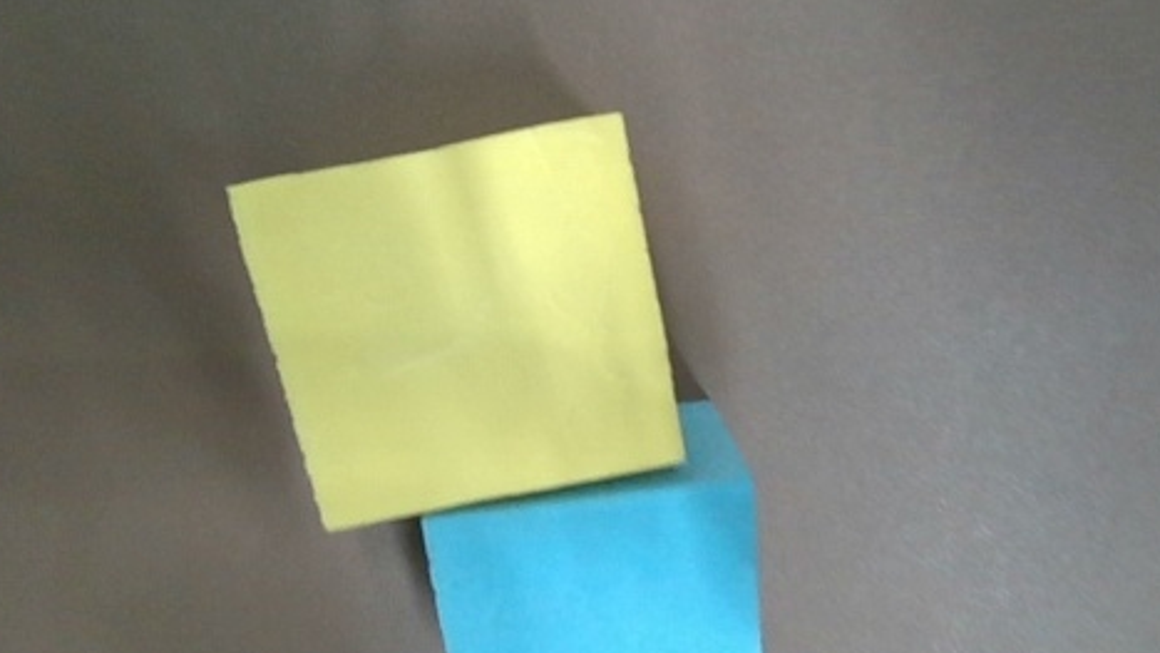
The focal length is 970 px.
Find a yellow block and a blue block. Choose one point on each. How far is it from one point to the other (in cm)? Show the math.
Yellow block: pixel (460, 309), depth ≈ 15.7 cm
Blue block: pixel (597, 607), depth ≈ 17.4 cm
Difference across the image ≈ 5.7 cm
Depth difference = 17.4 − 15.7 = 1.7 cm
Distance = √(difference across the image² + depth difference²) = √(5.7² + 1.7²) = 5.9 cm
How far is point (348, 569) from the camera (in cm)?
23.5
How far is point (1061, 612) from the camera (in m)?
0.24
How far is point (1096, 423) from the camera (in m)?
0.23
